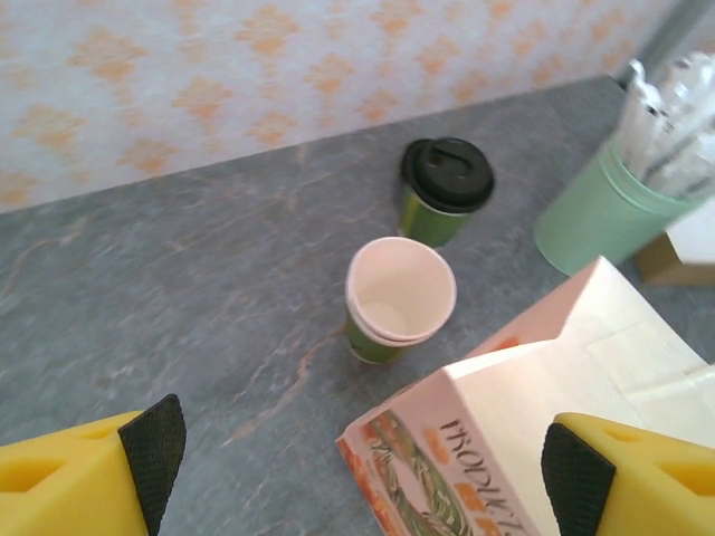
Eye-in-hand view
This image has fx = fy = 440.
Taking the gripper as zero, is the mint-green cup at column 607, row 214's sideways error toward the camera's left or right? Return JSON.
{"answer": "right"}
I want to add a text label beside the mint-green cup on its side facing the gripper. Should it go to the left or right of the mint-green cup? Return JSON.
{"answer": "left"}
